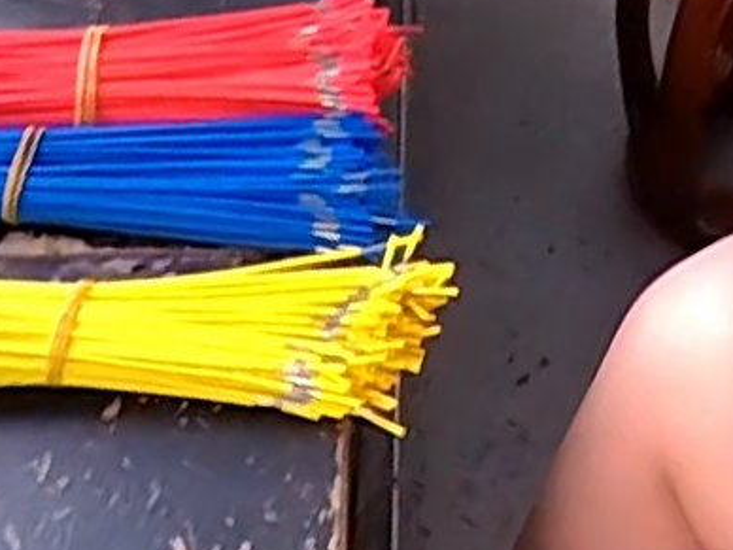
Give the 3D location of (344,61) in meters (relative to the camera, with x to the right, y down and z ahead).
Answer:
(-0.010, -0.101, 0.548)

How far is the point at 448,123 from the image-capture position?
50.44 inches

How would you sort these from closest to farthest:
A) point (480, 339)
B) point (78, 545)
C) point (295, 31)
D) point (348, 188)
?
1. point (78, 545)
2. point (348, 188)
3. point (295, 31)
4. point (480, 339)

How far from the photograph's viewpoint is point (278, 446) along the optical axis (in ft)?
1.460

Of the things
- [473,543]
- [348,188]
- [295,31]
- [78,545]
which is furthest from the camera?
[473,543]

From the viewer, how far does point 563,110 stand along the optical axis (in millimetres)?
1332

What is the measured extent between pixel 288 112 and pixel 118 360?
14.9cm

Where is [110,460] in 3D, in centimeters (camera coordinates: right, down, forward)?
(-9.5, 6.9, 44.9)

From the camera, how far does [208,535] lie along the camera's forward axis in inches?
16.67

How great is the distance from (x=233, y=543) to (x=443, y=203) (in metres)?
0.840

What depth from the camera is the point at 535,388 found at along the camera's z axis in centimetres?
111.9

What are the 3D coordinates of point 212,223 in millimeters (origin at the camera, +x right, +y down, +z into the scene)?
(-67, -22, 511)

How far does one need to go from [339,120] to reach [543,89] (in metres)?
0.883

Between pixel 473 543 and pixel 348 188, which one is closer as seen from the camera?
pixel 348 188

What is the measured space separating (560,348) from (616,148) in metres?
0.284

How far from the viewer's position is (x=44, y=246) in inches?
20.55

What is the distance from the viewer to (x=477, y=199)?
4.062 feet

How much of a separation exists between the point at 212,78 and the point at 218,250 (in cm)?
9.3

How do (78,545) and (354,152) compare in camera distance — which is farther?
(354,152)

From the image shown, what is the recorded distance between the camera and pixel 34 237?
1.721ft

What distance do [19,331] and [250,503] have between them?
113mm

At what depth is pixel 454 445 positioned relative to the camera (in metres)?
1.080

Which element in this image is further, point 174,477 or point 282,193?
point 282,193
